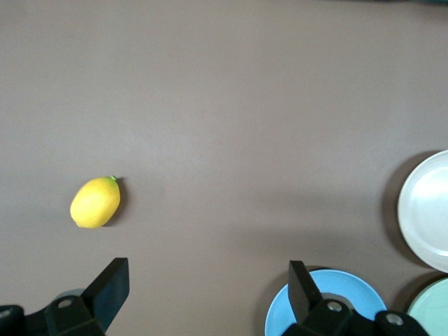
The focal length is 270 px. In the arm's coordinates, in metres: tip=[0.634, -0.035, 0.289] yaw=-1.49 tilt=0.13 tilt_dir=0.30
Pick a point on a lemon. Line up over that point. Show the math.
Lemon: at (95, 203)
Where the gripper would land: (225, 214)
Gap right in the picture: about -0.196 m
Gap up in the picture: about 0.025 m
Picture right, in the arm's axes = (cos(yaw), sin(yaw)) = (cos(-1.49), sin(-1.49)) = (0.081, -0.997)
Picture up, in the arm's axes = (-sin(yaw), cos(yaw)) = (0.997, 0.081)
Move = gap right * picture right + gap up * picture up = -0.196 * (0.081, -0.997) + 0.025 * (0.997, 0.081) = (0.009, 0.197) m
New position = tip + move = (0.634, -0.035) + (0.009, 0.197) = (0.643, 0.162) m
Distance to move = sqrt(0.009^2 + 0.197^2) = 0.197 m
Lined up before the move (within 0.02 m)? 0.197 >= 0.02, so no
